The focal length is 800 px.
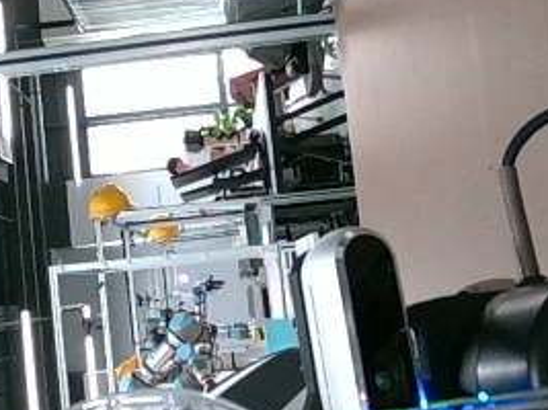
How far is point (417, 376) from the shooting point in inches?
9.24

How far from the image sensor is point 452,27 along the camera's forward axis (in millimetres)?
864

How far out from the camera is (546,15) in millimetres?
626

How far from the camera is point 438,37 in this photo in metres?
0.920

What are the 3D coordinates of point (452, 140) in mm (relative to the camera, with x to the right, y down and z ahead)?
(195, -70, 902)

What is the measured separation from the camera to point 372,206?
142.1cm

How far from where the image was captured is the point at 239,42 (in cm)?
152.1

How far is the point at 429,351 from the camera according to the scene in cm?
24.3

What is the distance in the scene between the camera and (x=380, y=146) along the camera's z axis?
1291 millimetres

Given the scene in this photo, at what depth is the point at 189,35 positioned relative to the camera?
1.513 meters
